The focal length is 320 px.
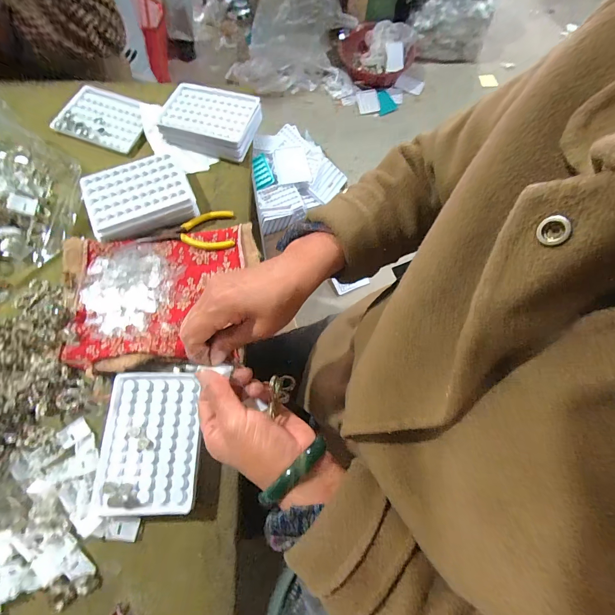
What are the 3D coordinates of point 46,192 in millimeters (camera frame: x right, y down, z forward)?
(-359, -158, 443)

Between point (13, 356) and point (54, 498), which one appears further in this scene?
point (13, 356)

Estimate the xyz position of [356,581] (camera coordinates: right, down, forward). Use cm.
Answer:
(3.3, 18.3, 21.5)

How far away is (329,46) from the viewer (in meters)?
1.593

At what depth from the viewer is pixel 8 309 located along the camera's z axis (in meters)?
0.375

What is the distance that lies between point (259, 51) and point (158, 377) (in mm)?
1726

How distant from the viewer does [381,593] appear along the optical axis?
0.213m

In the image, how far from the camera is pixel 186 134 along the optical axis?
0.452 meters

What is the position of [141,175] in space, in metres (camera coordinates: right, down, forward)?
(-0.217, -0.173, 0.422)

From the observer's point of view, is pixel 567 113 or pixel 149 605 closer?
pixel 567 113

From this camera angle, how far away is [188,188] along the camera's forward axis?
425 millimetres

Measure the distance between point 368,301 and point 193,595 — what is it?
390mm

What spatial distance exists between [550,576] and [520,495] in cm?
3.0

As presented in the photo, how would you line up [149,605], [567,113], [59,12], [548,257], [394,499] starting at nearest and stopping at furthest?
[548,257], [567,113], [394,499], [149,605], [59,12]

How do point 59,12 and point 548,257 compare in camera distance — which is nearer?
point 548,257

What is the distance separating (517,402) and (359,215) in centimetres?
19.8

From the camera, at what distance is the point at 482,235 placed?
0.188 metres

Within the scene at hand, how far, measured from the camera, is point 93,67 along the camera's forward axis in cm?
59.6

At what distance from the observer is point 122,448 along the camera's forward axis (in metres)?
0.322

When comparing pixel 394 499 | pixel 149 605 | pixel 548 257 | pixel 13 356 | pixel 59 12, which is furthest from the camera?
pixel 59 12

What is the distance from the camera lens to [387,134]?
1527mm

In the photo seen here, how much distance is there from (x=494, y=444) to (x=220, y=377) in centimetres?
20.4

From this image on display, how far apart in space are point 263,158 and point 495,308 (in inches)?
35.46
